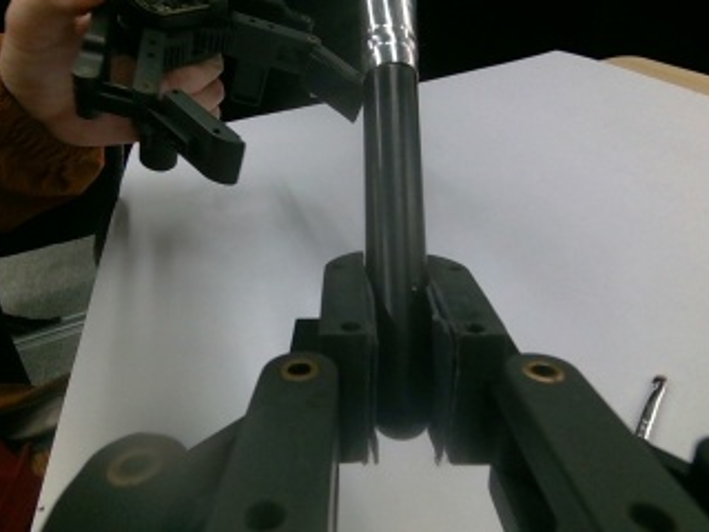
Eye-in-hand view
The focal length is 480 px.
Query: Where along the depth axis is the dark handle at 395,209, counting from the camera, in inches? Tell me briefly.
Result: The camera is separated from the dark handle at 395,209 by 3.7 in.
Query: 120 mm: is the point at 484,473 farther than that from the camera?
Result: yes
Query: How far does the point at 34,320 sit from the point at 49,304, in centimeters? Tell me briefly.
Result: The distance separating the point at 49,304 and the point at 34,320 is roughly 8.8 cm.
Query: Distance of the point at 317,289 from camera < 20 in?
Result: yes
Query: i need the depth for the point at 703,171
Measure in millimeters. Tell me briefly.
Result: From the viewpoint of this photo, the point at 703,171 is 316 mm away.
